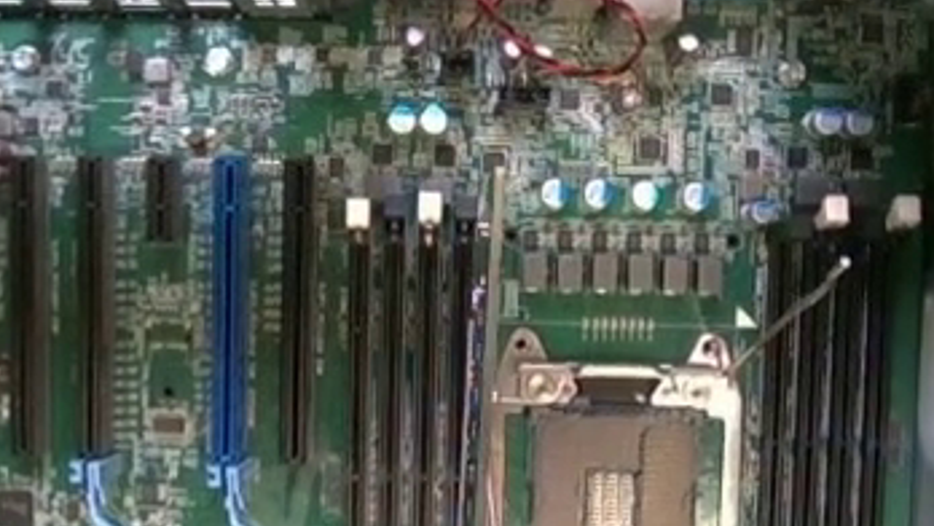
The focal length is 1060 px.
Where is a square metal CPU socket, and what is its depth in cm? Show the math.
Position in the image: (610, 476)
Edge pixels: (532, 504), (693, 504)
Apparent span = 693 - 532 = 161 px
True span ≈ 4.9 cm
Distance from the camera = focal length × true span / apparent span = 1060 × 4.9 / 161 = 32.3 cm
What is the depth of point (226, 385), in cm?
31.4
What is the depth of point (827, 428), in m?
0.32
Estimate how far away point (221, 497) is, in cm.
32.3
